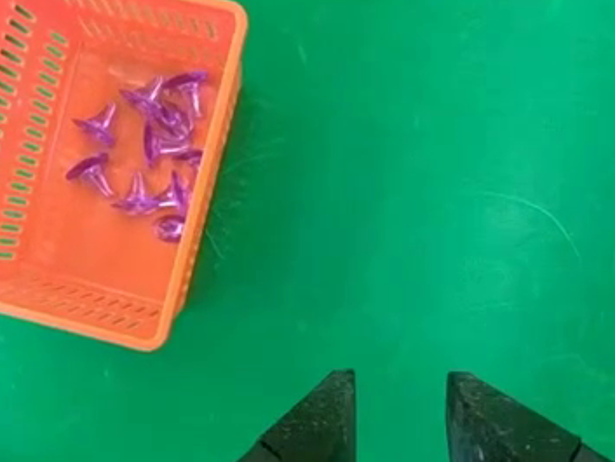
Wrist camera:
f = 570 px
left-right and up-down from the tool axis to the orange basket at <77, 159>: 15.2 cm left and 2.3 cm up.
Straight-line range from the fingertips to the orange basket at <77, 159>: 25.2 cm.
